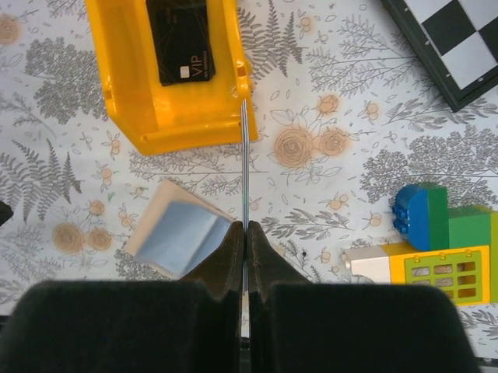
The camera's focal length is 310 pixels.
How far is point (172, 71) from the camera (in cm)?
31.2
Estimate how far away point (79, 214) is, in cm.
36.1
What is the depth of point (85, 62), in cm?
32.5
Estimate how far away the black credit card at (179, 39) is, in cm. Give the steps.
Physical size ≈ 5.5 cm
Endpoints: (155, 43), (208, 36)
Size in pixels = √((208 − 155)² + (43 − 36)²) = 53 px
Distance = focal length × physical size / size in pixels = 310 × 5.5 / 53 = 32.2 cm
